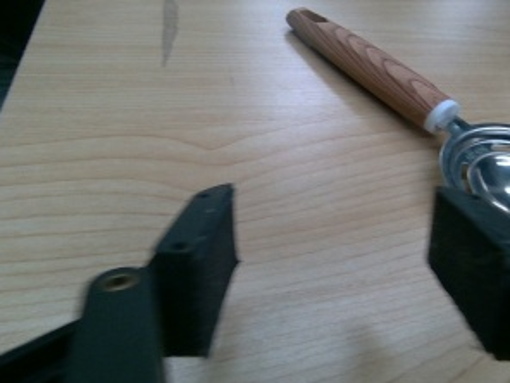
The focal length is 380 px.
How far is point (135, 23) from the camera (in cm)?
22.2
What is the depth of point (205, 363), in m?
0.111
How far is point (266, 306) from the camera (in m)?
0.124
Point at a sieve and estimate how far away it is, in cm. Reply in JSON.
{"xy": [507, 164], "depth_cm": 16.2}
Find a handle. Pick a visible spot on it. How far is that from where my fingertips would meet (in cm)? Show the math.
Where the fingertips would meet: pixel (329, 213), depth ≈ 11.2 cm
Handle: pixel (404, 90), depth ≈ 17.8 cm
Ahead = object depth − fingertip depth = 17.8 − 11.2 = 6.6 cm
Right of the fingertips ≈ 4.1 cm
Down from the fingertips ≈ -5.7 cm
Straight-line distance = √(ahead² + right² + down²) = √(6.6² + 4.1² + (-5.7)²) = 9.6 cm
